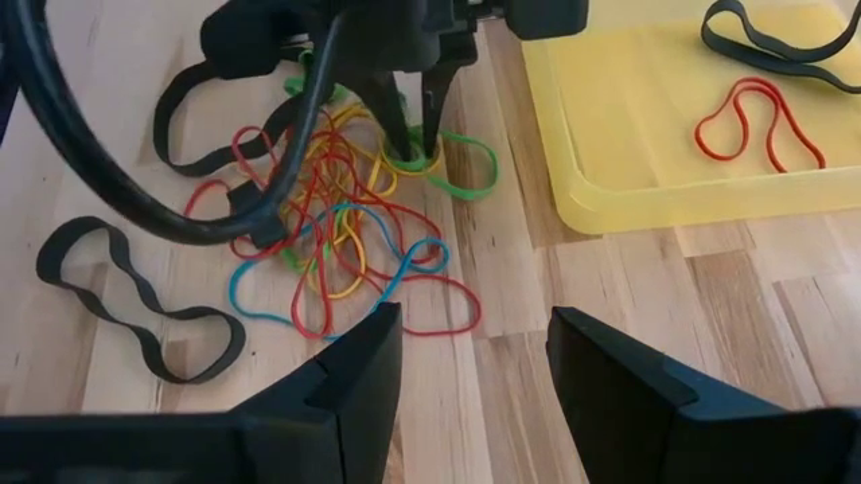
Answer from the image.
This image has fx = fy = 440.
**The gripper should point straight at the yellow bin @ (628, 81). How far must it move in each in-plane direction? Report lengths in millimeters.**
123 mm right, 56 mm up

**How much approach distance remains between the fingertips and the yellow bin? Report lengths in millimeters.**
230 mm

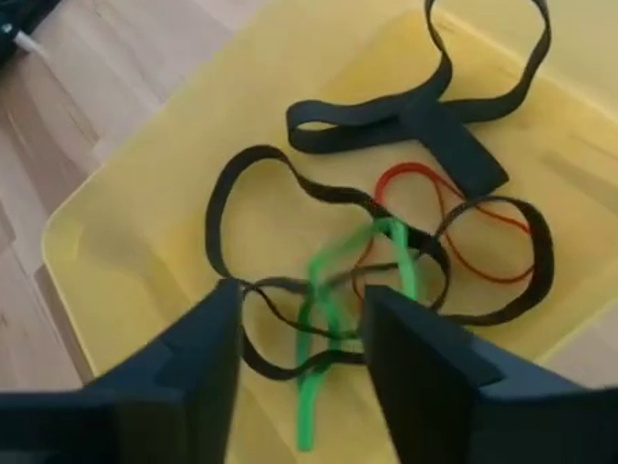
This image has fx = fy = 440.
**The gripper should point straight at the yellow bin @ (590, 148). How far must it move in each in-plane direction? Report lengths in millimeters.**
134 mm right, 17 mm up

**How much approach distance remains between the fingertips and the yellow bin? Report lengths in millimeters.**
98 mm

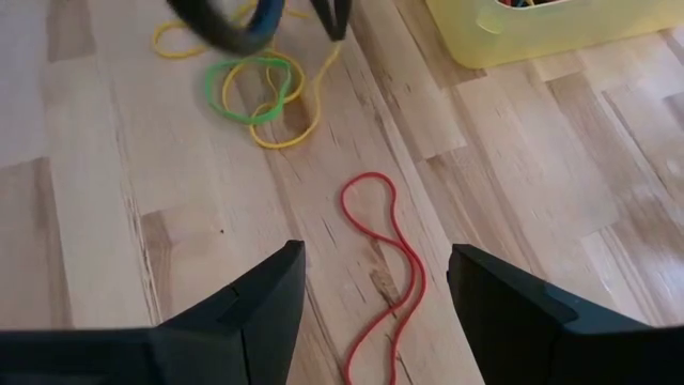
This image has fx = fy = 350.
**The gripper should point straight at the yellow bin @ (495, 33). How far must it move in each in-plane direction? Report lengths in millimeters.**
84 mm right, 74 mm up

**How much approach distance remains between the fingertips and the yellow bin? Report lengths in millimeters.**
150 mm

